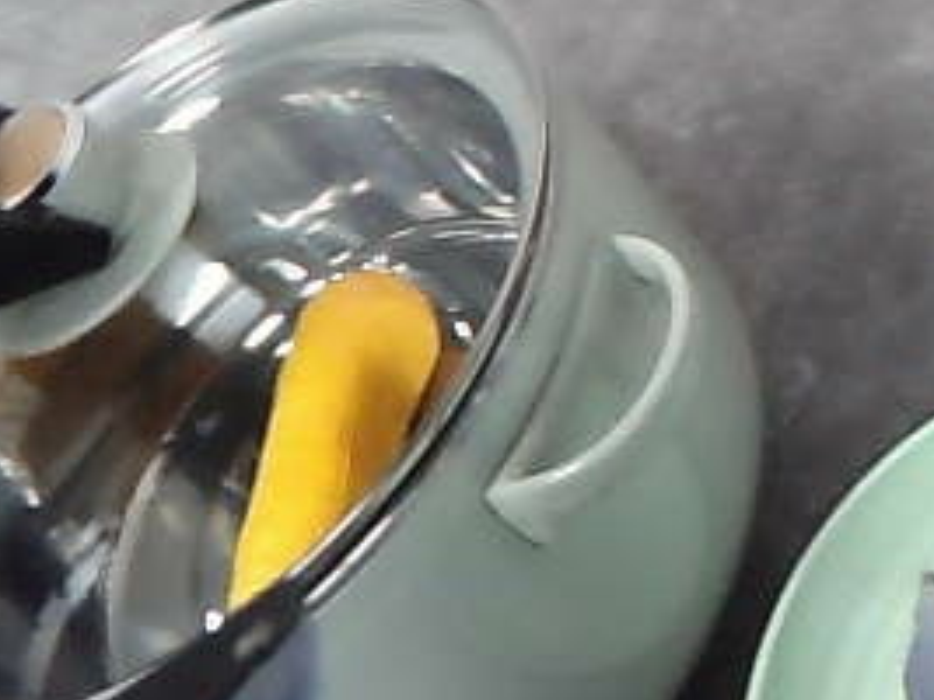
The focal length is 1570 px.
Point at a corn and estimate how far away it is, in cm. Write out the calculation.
Location: (341, 414)
Edges: (231, 558), (415, 286)
Apparent size = √((415 − 231)² + (558 − 286)²) = 328 px
True size ≈ 10.0 cm
Distance from the camera = focal length × true size ÷ apparent size = 1570 × 10.0 ÷ 328 = 47.9 cm
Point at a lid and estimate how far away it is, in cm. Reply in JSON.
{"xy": [309, 148], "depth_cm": 50.8}
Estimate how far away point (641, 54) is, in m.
0.614
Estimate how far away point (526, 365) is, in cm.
35.5
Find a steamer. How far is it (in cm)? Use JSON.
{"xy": [592, 533], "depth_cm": 36.6}
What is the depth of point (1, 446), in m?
0.479
